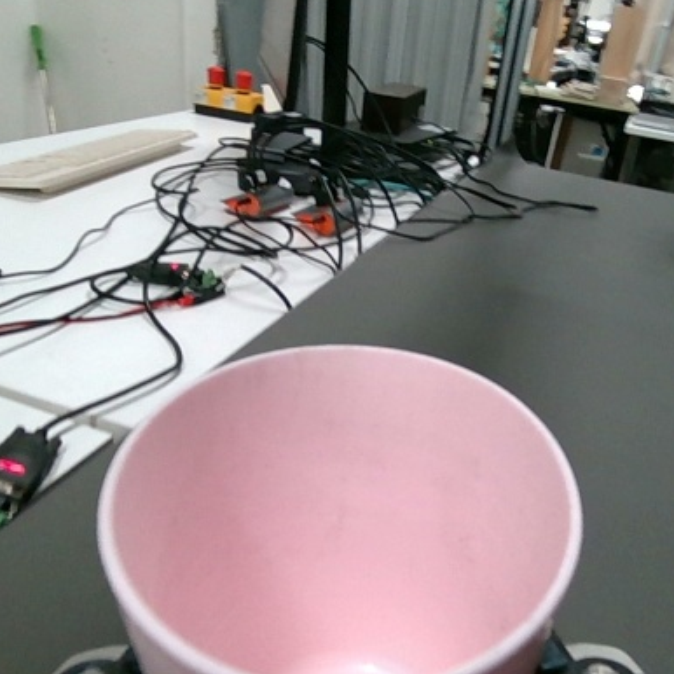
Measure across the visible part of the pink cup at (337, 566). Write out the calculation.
Real size ≈ 6.3 cm
Endpoints: (103, 566), (575, 566)
Size in the image = 575 − 103 = 472 px
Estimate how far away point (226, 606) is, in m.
0.136
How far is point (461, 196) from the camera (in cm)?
112.4
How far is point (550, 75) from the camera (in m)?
2.927
